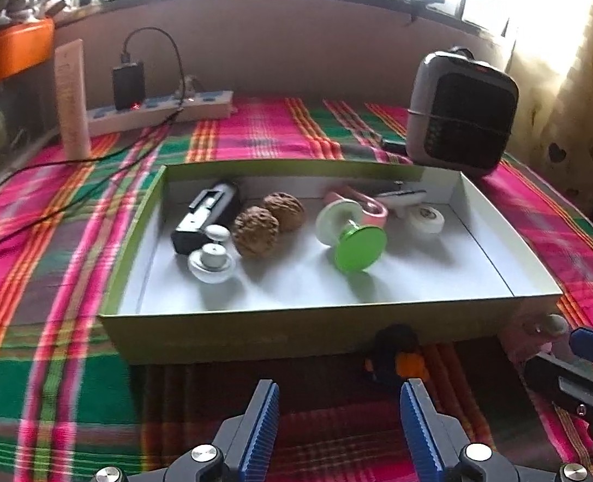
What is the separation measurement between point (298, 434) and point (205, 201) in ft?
0.509

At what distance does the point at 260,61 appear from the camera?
0.545 m

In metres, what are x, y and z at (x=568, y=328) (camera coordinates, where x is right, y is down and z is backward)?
(0.191, 0.054, -0.175)

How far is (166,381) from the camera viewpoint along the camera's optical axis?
0.456ft

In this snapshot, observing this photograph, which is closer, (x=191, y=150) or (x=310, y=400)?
(x=310, y=400)

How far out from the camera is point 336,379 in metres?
0.145

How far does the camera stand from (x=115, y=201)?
0.853 feet

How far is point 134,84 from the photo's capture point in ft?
1.339

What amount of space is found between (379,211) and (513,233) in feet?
0.317

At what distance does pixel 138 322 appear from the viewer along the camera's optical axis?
0.123 meters

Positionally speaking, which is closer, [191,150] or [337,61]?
[191,150]

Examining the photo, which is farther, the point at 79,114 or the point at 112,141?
the point at 112,141

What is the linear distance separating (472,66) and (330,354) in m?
0.313

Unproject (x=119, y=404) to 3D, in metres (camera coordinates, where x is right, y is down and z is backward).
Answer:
(-0.085, 0.070, -0.127)

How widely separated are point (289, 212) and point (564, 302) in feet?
0.714

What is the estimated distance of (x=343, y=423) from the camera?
127mm

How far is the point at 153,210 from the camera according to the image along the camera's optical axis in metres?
0.207

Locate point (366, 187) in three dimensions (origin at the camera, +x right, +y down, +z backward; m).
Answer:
(0.055, -0.044, -0.264)

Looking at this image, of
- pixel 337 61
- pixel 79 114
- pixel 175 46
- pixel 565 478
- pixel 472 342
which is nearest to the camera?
pixel 565 478

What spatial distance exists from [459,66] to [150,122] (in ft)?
1.250

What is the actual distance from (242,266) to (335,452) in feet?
0.392

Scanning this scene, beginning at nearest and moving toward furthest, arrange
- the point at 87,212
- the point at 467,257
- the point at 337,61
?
the point at 467,257
the point at 87,212
the point at 337,61

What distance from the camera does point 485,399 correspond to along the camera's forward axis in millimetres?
135
